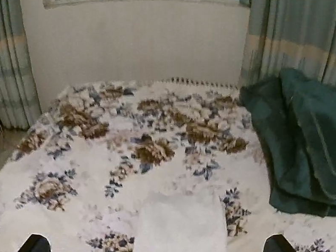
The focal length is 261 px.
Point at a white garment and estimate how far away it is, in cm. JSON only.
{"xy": [182, 234], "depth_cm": 72.0}
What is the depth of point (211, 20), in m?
1.432
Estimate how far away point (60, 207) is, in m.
0.802
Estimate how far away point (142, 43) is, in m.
1.589
